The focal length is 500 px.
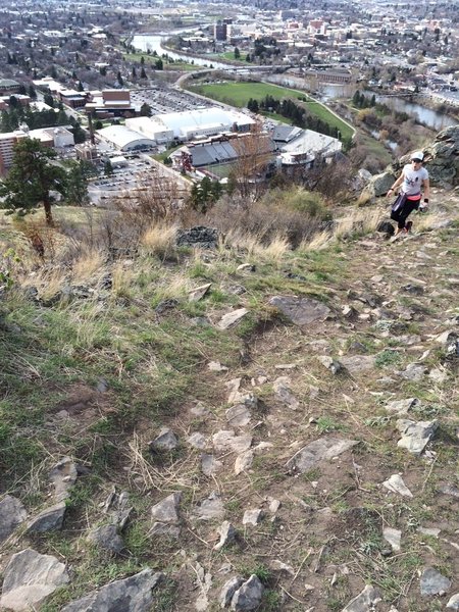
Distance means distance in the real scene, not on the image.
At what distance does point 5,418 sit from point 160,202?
8297 millimetres

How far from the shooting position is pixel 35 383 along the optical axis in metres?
2.64

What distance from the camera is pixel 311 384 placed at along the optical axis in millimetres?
3064

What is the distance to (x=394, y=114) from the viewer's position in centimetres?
4238

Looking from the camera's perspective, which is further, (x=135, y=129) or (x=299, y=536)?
(x=135, y=129)

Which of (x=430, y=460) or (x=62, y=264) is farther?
(x=62, y=264)

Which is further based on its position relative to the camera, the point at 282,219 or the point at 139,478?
the point at 282,219

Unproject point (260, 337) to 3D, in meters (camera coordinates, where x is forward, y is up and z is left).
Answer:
(3.60, -0.22, -0.22)

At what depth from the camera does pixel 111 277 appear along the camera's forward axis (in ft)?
13.4

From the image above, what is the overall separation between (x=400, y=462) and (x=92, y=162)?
33.0 meters

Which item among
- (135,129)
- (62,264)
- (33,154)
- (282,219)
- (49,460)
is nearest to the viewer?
(49,460)

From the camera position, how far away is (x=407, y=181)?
19.1 feet

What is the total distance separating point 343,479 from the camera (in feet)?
7.66

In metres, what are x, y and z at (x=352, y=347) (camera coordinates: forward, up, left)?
(3.49, -0.29, -0.86)

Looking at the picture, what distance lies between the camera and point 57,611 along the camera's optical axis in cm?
175

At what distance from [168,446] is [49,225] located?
803cm

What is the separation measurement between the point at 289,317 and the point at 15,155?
11.6 metres

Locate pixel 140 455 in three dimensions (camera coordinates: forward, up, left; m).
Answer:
(2.42, -0.72, 0.43)

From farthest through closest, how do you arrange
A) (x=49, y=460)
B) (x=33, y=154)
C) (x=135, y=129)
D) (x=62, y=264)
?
(x=135, y=129) → (x=33, y=154) → (x=62, y=264) → (x=49, y=460)

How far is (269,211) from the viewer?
8148mm

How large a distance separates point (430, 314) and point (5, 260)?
374 centimetres

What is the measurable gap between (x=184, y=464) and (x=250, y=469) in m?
0.33

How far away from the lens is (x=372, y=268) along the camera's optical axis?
5.28 metres
